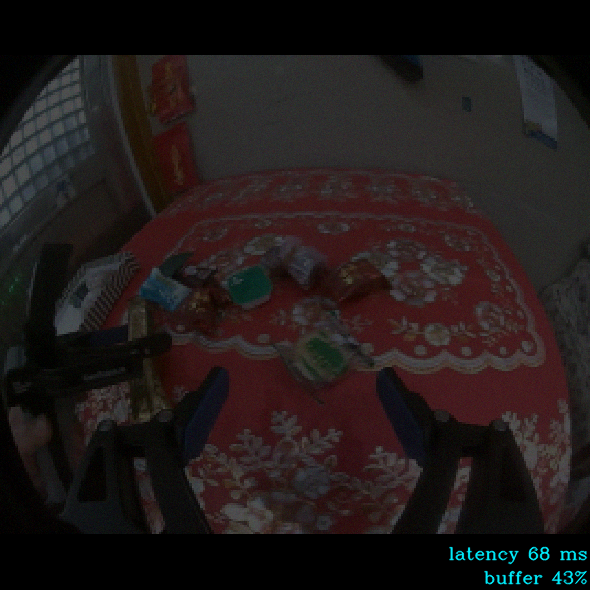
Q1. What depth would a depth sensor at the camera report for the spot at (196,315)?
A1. 8.3 inches

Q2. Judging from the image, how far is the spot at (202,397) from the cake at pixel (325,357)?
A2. 4.1 inches

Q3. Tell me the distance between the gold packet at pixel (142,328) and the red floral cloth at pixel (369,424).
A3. 9.5 inches

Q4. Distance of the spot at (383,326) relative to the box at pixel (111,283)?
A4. 15.6 inches

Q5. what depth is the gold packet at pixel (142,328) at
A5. 8.1 inches

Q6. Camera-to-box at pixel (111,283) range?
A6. 10.6 inches

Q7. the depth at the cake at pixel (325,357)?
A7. 6.7 inches

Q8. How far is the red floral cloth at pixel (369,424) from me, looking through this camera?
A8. 6.0 inches

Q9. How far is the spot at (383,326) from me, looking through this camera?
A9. 8.2 inches

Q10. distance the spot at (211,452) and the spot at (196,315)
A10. 5.2 inches

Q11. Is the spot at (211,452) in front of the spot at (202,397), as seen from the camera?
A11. no

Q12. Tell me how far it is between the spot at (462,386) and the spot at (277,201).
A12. 17.2 inches

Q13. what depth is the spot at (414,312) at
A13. 8.4 inches

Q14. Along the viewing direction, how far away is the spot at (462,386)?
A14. 6.1 inches

